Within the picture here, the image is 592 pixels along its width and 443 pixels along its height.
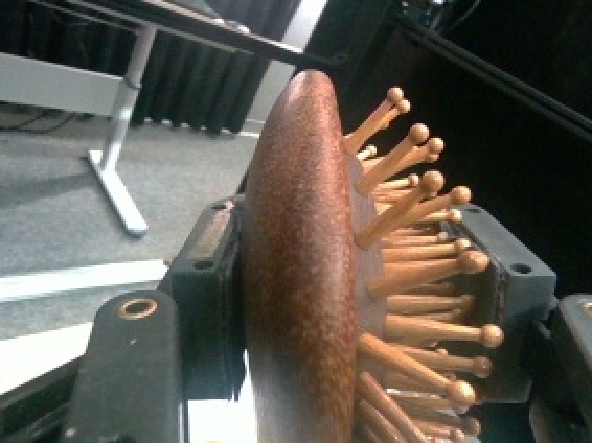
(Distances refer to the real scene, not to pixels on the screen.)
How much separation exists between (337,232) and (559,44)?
1.226 metres

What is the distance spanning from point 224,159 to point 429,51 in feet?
4.303

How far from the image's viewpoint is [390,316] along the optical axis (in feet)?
0.290

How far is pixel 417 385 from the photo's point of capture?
0.258 feet

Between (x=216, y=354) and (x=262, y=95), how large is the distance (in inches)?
102.63

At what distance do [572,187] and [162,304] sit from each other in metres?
1.165

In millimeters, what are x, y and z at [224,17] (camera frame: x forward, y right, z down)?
(2064, -325, -932)

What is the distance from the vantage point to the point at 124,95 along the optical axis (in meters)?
1.555

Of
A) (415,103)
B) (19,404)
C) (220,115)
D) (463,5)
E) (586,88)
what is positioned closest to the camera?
(19,404)

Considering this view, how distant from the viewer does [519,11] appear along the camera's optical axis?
1.115 metres

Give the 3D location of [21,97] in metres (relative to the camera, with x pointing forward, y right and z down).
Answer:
(1.446, -0.877, -0.398)

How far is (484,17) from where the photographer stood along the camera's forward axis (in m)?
1.180

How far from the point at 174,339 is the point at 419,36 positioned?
4.423 ft

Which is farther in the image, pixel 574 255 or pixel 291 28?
pixel 291 28

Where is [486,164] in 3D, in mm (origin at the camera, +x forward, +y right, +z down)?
(1187, 500, -151)

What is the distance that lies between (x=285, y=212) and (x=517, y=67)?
49.02 inches

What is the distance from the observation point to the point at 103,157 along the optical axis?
1700mm

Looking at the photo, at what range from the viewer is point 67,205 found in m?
1.539

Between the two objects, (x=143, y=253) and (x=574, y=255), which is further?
(x=143, y=253)

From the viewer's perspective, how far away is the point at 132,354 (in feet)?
0.207

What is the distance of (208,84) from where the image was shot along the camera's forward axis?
2.304 metres

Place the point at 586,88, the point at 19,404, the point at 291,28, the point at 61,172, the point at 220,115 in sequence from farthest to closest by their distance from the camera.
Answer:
1. the point at 220,115
2. the point at 291,28
3. the point at 61,172
4. the point at 586,88
5. the point at 19,404

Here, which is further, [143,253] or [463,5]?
[143,253]
